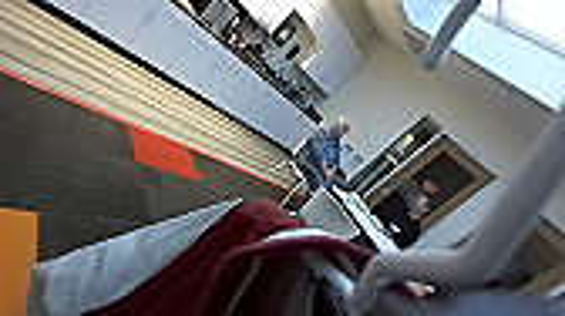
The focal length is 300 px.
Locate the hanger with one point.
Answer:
[472,253]

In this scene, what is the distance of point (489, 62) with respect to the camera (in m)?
3.758
